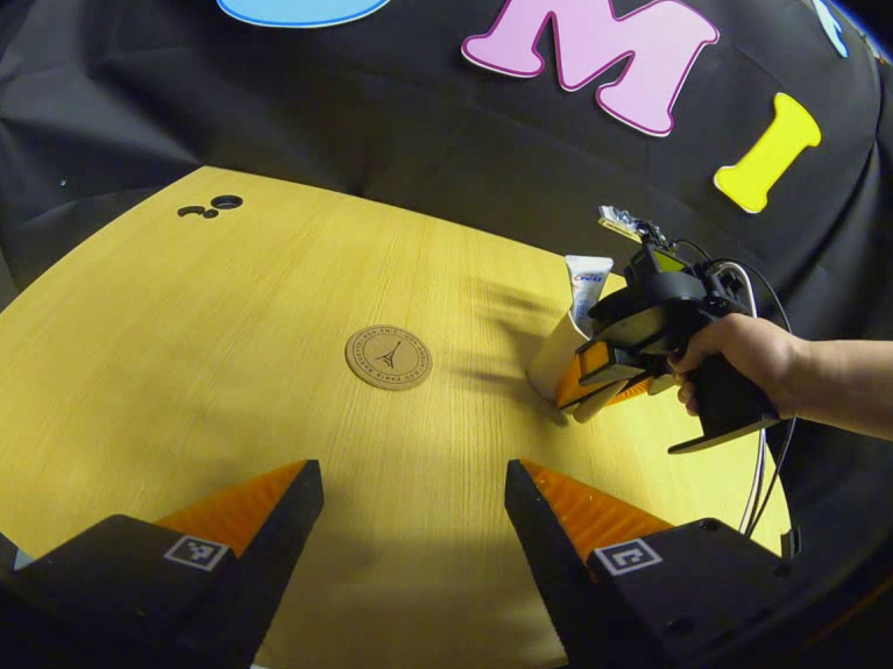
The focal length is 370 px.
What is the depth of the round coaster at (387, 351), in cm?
38.3
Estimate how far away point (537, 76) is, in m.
0.419
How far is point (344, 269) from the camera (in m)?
0.467
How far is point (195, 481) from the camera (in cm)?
21.2
